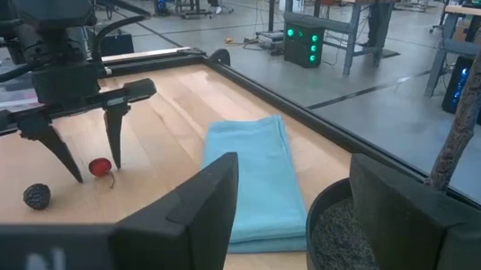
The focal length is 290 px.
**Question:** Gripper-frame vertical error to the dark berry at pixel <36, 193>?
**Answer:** 0.115 meters down

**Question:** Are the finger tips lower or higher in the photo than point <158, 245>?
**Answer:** higher

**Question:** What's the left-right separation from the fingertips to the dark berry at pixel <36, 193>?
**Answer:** 0.246 meters to the left

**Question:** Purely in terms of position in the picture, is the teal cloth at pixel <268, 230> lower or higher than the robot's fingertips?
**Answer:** lower

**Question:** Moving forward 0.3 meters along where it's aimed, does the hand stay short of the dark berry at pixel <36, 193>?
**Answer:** no

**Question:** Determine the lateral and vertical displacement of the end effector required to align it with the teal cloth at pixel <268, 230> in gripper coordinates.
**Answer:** 0.007 meters to the left, then 0.135 meters down

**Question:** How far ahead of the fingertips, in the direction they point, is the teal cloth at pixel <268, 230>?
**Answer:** 0.126 meters

